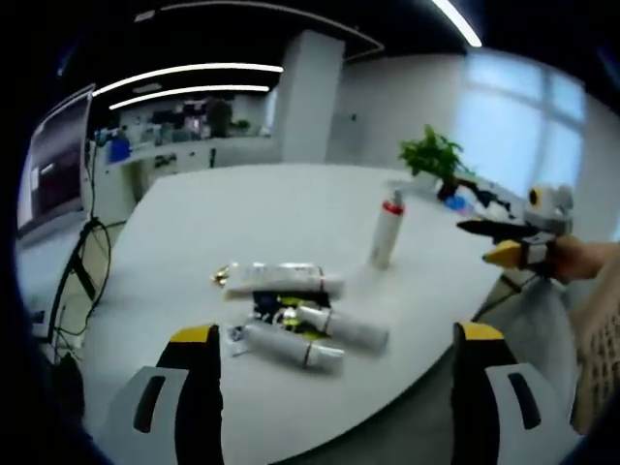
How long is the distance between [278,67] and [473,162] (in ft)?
14.091

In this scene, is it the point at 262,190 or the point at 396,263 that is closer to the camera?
the point at 396,263

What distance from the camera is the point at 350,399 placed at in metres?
0.179

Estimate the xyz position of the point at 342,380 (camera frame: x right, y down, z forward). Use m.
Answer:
(0.015, 0.167, 0.201)

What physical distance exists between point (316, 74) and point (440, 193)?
240.4cm

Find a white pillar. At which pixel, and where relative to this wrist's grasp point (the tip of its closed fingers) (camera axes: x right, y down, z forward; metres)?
[308, 97], offset (-0.285, -1.969, 2.182)

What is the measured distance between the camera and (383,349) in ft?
0.800

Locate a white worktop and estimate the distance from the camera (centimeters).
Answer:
(291, 203), 62.5 centimeters

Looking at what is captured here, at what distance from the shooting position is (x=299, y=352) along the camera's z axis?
7.89 inches

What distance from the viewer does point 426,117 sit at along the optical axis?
205.3 centimetres

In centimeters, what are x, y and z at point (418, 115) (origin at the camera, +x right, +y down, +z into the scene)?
(114.0, -158.9, 213.6)

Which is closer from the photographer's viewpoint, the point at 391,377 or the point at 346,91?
the point at 391,377

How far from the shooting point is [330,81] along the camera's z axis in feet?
7.497

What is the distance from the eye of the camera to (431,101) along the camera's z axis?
6.279ft

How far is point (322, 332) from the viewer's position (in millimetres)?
257

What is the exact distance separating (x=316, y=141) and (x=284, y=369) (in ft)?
9.985

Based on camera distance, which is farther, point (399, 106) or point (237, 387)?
point (399, 106)

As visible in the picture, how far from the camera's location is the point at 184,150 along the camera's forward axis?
64.61 inches

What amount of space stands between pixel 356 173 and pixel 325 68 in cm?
219.7
